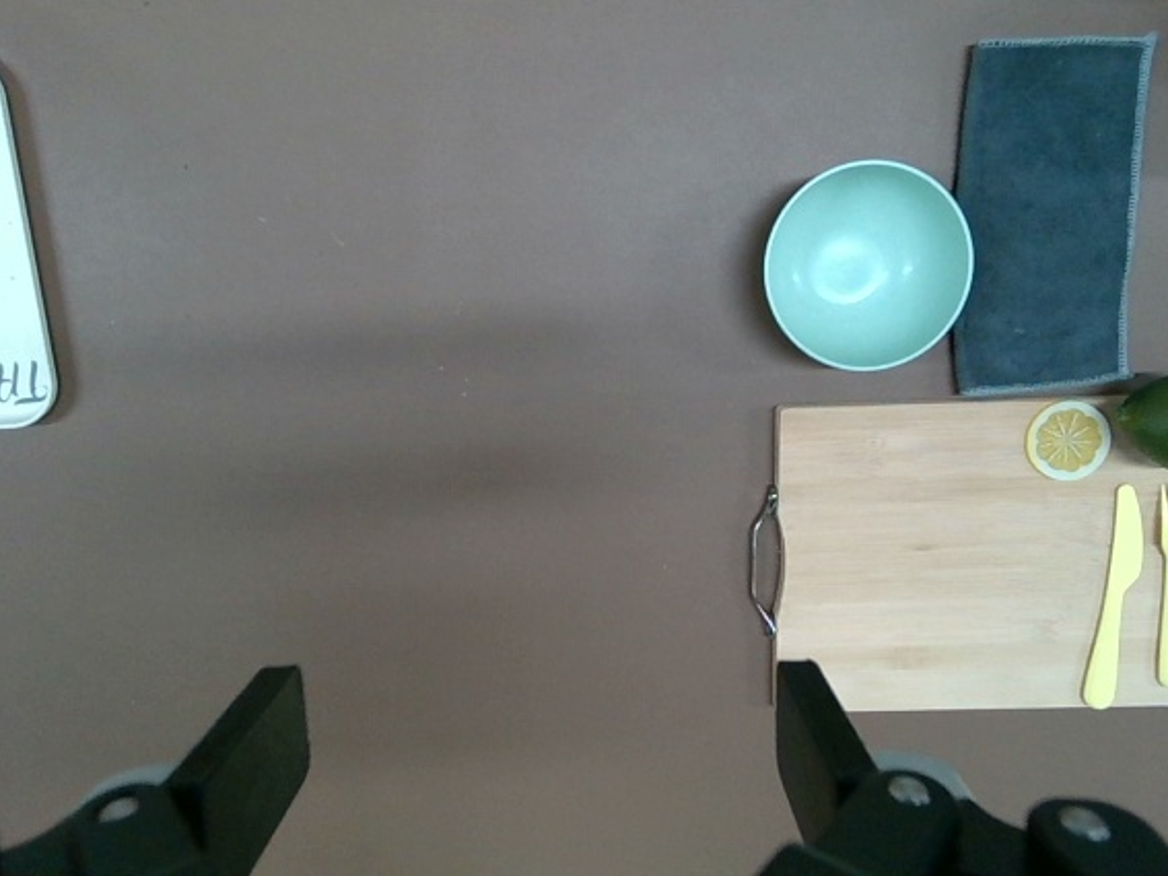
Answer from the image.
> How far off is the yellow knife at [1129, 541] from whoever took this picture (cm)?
Approximately 57.4 centimeters
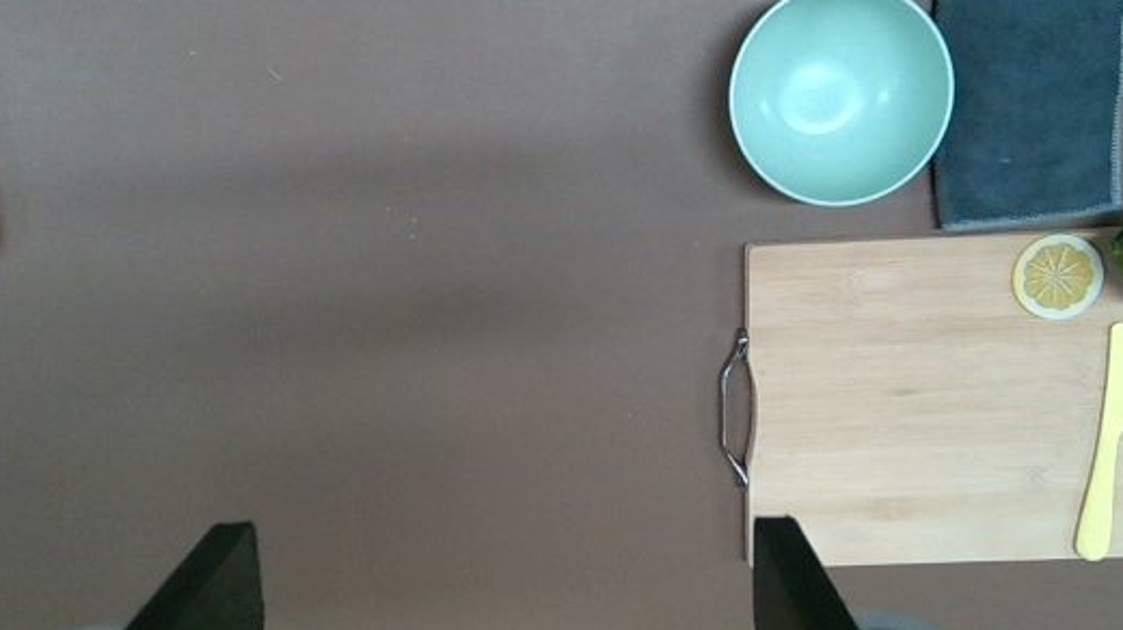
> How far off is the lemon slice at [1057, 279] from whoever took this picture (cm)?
Approximately 55.1 centimeters
